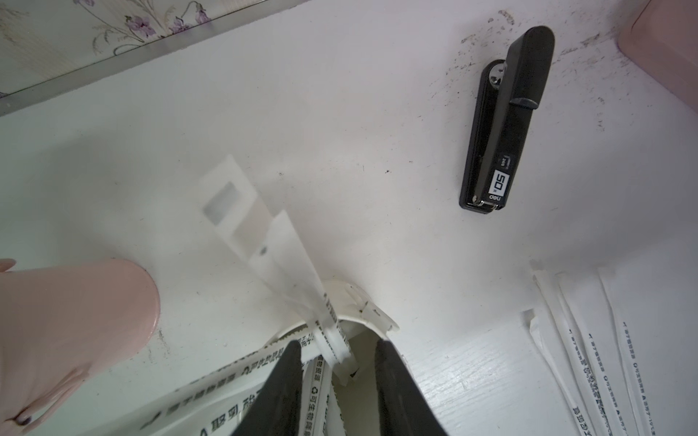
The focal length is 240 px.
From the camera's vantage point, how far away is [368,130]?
25.7 centimetres

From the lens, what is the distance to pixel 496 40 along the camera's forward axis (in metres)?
0.267

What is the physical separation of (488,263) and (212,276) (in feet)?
0.907

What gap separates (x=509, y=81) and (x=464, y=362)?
24.8 centimetres

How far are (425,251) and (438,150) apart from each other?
0.326 feet

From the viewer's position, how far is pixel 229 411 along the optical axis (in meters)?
0.111

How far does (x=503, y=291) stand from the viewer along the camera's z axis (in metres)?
0.246

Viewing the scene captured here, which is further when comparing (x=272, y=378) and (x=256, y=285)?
(x=256, y=285)

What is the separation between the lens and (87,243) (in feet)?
0.797

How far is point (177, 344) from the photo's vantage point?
0.237m

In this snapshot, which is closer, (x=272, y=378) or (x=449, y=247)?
(x=272, y=378)

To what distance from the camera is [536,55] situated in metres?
0.204

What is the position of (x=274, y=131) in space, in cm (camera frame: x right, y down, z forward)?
(-7.3, -8.1, 25.6)

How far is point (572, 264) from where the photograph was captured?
0.818ft

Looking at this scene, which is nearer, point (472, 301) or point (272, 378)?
point (272, 378)

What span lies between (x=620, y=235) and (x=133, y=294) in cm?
47.3

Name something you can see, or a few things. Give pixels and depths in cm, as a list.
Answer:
- pink pen cup (75, 313): 16.7 cm

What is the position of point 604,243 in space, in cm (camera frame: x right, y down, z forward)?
(26.7, 2.8, 25.1)
